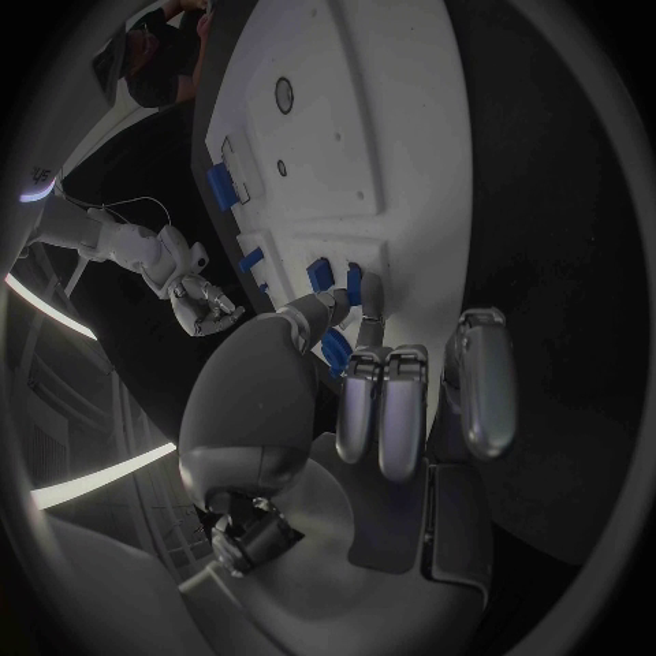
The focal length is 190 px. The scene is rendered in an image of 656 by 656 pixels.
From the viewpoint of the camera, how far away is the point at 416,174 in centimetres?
7.9

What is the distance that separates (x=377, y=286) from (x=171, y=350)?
4.775 feet

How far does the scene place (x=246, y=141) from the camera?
158mm

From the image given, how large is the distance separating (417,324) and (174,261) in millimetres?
438

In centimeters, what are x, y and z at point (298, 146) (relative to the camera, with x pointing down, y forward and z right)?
(-10.7, 11.1, -2.3)

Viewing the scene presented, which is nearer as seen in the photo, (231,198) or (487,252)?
(487,252)

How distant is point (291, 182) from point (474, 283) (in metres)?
0.150

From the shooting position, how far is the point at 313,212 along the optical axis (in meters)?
0.142

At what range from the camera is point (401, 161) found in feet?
0.264

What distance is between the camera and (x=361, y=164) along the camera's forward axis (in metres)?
0.089

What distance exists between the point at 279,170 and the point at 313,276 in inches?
3.37

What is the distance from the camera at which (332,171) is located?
10.5cm

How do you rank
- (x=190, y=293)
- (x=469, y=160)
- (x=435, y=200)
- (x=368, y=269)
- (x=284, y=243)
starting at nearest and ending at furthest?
1. (x=469, y=160)
2. (x=435, y=200)
3. (x=368, y=269)
4. (x=284, y=243)
5. (x=190, y=293)

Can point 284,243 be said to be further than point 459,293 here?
Yes

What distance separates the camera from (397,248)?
0.373 ft

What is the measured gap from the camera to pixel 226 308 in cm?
32.4

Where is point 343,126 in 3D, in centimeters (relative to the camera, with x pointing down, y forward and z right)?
(-9.2, 8.1, 0.7)

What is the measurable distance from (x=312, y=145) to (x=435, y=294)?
0.376 feet

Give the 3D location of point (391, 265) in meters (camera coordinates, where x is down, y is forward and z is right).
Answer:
(-0.036, 0.125, 0.043)

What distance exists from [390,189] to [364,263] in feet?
0.154

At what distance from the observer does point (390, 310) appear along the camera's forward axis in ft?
0.483

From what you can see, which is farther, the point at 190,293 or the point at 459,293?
the point at 190,293

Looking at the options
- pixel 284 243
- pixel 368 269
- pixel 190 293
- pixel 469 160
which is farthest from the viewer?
pixel 190 293
